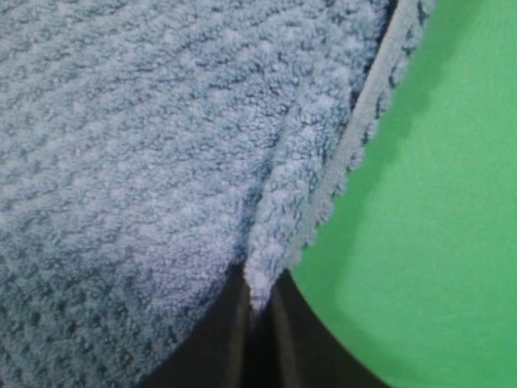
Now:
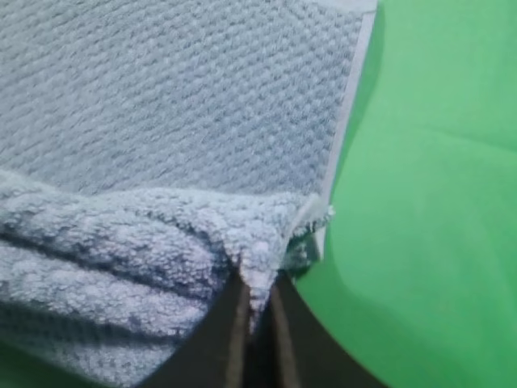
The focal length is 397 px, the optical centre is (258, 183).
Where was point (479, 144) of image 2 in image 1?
out of view
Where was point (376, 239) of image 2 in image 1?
out of view
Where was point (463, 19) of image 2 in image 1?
out of view
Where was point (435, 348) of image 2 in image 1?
out of view
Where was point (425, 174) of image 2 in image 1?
out of view
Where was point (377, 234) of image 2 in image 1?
out of view
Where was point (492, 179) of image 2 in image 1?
out of view
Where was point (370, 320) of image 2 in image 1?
out of view
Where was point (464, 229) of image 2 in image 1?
out of view
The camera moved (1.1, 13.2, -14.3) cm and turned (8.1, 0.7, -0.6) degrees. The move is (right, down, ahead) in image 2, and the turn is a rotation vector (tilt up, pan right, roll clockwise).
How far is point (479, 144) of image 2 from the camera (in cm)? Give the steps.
Same point in image 1: out of view, so can't triangulate
Estimated depth ≈ 25.4 cm
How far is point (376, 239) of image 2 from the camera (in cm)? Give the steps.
Same point in image 1: out of view, so can't triangulate
Estimated depth ≈ 25.0 cm
